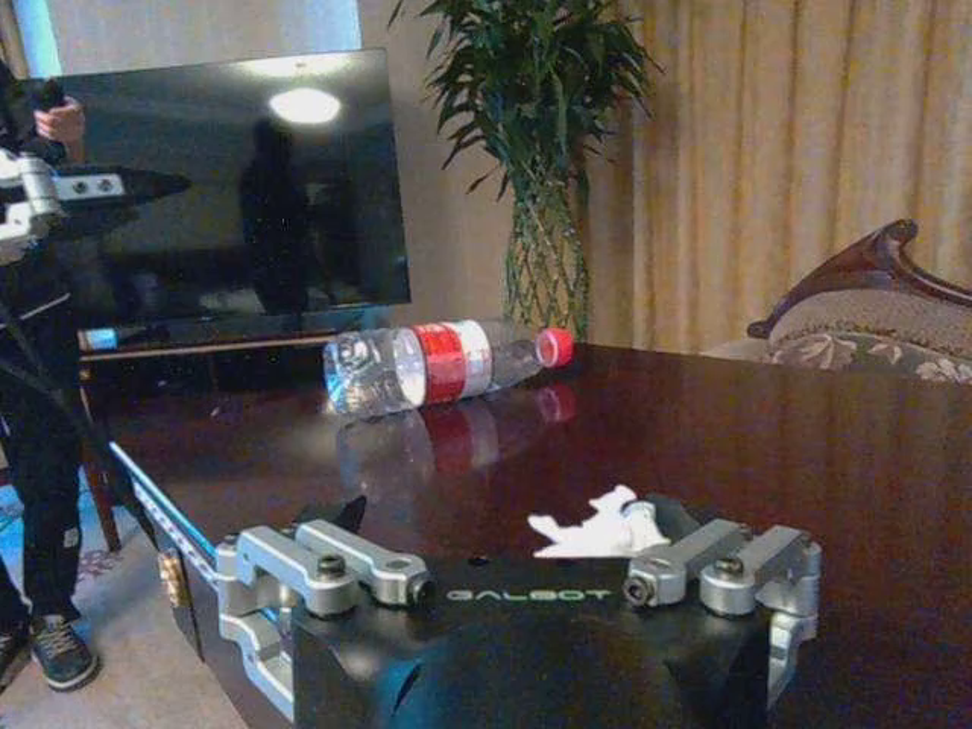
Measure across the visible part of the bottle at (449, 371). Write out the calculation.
True span ≈ 6.1 cm
Edge pixels: (443, 322), (453, 399)
Span in the image = sqrt((453 - 443)^2 + (399 - 322)^2) = 78 px
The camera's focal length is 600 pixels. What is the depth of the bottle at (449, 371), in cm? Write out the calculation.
Distance = focal length * true span / span in the image = 600 * 6.1 / 78 = 46.9 cm
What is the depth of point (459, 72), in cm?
195.9
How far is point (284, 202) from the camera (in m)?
2.218
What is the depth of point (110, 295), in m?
2.217
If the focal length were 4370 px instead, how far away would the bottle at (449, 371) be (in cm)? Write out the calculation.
Distance = focal length * true span / span in the image = 4370 * 6.1 / 78 = 341.8 cm
